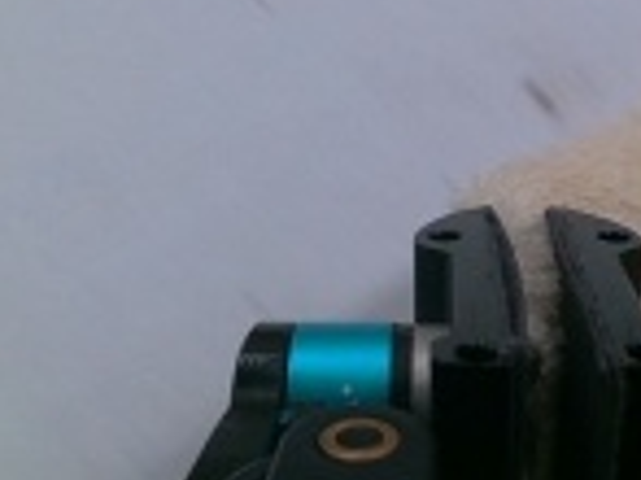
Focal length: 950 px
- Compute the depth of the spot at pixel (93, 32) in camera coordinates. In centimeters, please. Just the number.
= 17.8
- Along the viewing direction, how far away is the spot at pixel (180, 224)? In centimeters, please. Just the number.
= 15.6
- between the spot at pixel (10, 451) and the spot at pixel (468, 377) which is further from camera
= spot at pixel (10, 451)
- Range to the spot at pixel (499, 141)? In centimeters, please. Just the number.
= 16.3
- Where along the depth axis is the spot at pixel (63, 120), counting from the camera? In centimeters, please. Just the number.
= 16.7
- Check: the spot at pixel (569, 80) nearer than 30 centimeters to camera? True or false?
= true
